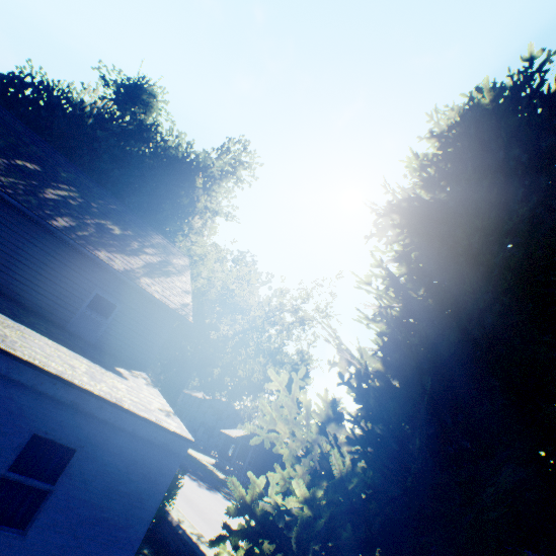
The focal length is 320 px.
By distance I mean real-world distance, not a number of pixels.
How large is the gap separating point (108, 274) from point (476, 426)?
439 inches

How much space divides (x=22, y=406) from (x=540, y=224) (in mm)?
10633

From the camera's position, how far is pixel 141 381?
971 centimetres

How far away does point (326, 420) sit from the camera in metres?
5.88

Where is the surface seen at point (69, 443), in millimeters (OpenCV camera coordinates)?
(-3903, 3084, 5796)

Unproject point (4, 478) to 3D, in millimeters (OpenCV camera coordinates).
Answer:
(-4774, 3498, 5341)

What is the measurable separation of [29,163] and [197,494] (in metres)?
21.3

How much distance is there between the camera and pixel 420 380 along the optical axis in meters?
5.55

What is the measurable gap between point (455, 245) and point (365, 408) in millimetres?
3566

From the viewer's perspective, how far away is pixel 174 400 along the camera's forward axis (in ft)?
64.2

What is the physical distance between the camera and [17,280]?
9418 millimetres

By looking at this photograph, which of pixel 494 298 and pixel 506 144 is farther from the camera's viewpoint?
pixel 506 144

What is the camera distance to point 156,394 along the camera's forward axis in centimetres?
930

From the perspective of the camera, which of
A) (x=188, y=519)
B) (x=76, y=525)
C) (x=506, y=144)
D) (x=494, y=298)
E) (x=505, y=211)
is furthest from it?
(x=188, y=519)

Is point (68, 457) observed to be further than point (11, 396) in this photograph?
Yes

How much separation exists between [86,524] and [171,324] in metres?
7.20

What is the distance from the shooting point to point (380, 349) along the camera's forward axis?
5.97m

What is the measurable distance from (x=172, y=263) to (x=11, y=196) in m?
7.34

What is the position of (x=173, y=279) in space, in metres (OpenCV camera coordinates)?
(-4.80, 0.06, 14.56)

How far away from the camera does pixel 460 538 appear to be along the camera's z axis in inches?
129

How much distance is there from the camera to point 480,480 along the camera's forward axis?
4.12 m

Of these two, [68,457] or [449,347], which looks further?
[68,457]

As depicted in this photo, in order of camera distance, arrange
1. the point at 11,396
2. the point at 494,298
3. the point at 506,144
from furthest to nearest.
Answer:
the point at 506,144
the point at 11,396
the point at 494,298
